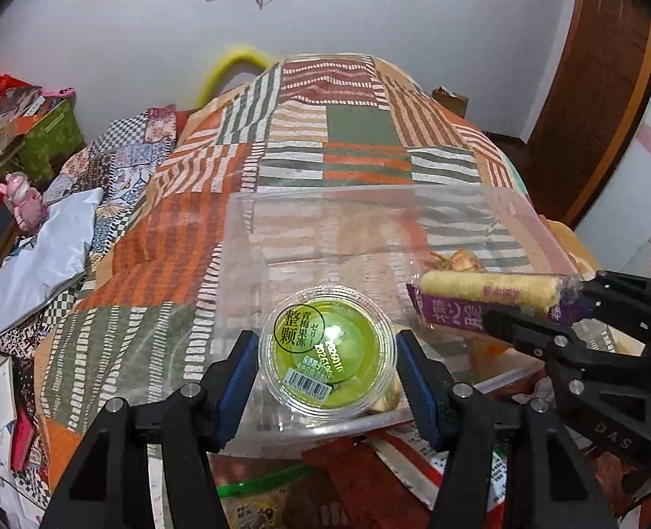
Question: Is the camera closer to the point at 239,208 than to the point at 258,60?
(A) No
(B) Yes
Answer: B

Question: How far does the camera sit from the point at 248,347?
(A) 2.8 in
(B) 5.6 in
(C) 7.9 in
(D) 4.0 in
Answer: D

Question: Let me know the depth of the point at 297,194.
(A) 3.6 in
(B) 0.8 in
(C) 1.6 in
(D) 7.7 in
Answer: D

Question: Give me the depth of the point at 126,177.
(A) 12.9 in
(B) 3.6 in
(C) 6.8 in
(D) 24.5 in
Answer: D

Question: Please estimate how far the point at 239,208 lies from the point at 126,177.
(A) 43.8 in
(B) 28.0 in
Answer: B

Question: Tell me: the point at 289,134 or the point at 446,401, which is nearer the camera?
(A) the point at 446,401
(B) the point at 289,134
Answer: A

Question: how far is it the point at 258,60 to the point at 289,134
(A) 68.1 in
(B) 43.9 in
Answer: B

